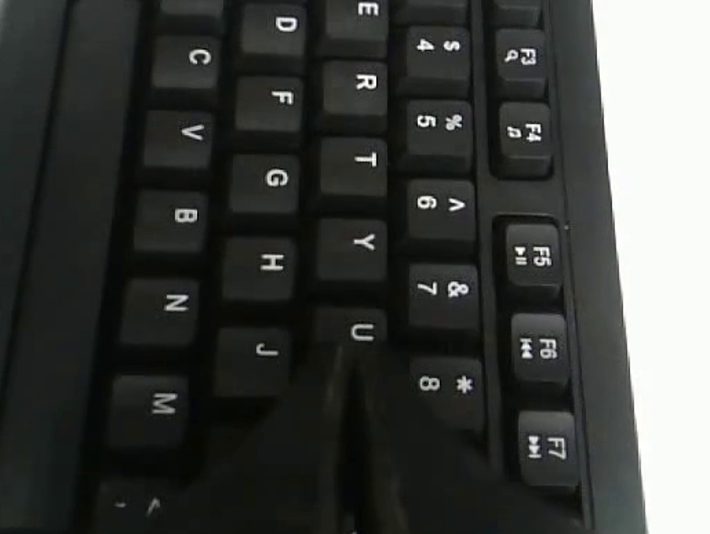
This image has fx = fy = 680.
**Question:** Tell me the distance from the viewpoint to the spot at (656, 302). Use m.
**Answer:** 0.164

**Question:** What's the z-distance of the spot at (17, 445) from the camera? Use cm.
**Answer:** 12.8

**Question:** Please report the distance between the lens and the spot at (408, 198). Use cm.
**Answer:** 14.3

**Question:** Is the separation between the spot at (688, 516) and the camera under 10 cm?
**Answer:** No.

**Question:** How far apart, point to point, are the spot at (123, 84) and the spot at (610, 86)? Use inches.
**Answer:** 4.8

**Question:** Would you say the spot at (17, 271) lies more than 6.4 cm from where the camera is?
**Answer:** Yes.

